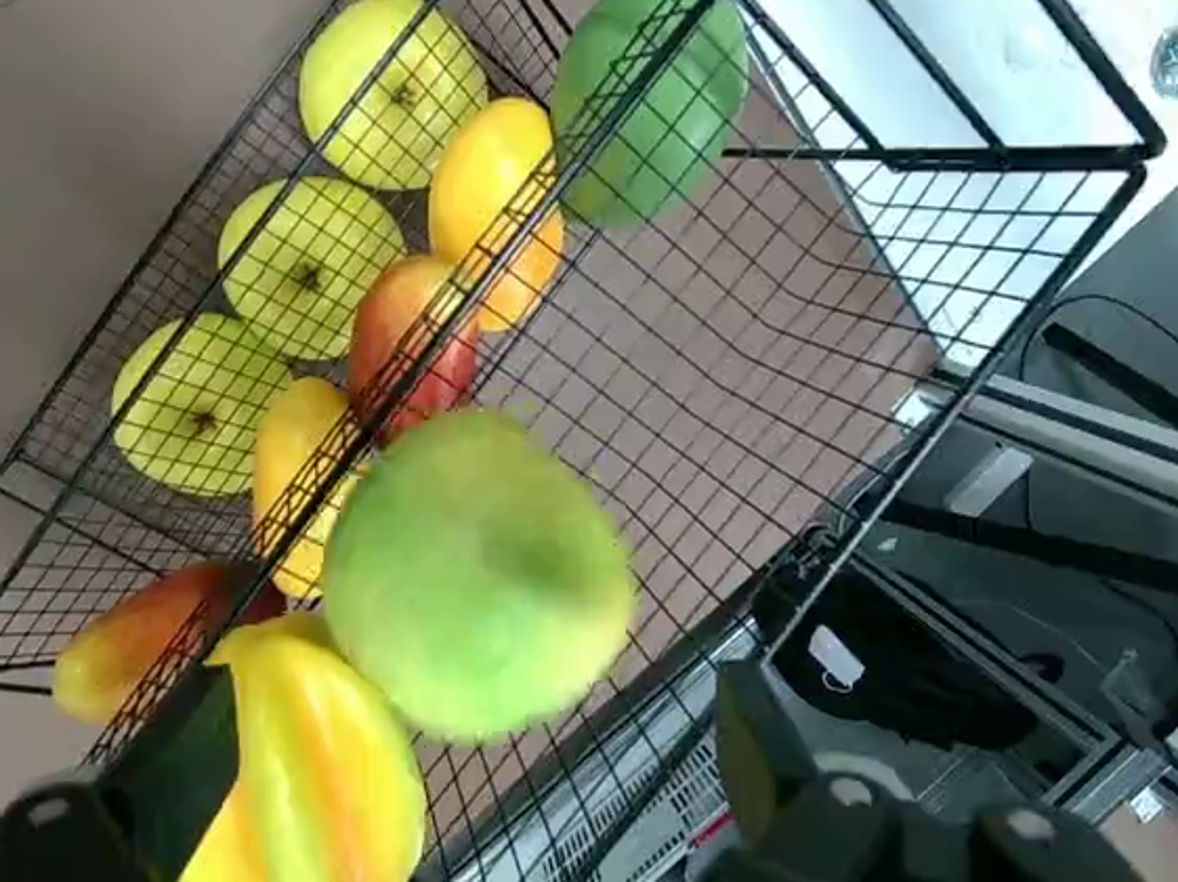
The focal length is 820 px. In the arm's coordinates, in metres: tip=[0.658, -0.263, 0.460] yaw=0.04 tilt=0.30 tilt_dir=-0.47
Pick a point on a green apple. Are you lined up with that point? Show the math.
Green apple: pixel (391, 137)
Where the gripper would land: (434, 532)
Gap right in the picture: about 0.023 m (measured in the arm's xy plane; from this camera angle, the point appears left of the landing spot)
Gap up in the picture: about 0.108 m
Picture right, in the arm's axes = (cos(yaw), sin(yaw)) = (cos(0.04), sin(0.04)) = (0.999, 0.040)
Picture up, in the arm's axes = (-sin(yaw), cos(yaw)) = (-0.040, 0.999)
Move = gap right * picture right + gap up * picture up = 0.023 * (0.999, 0.040) + 0.108 * (-0.040, 0.999) = (0.019, 0.109) m
New position = tip + move = (0.658, -0.263) + (0.019, 0.109) = (0.677, -0.154) m
Distance to move = sqrt(0.019^2 + 0.109^2) = 0.111 m
Lined up (within 0.02 m)? 0.111 >= 0.02, so no
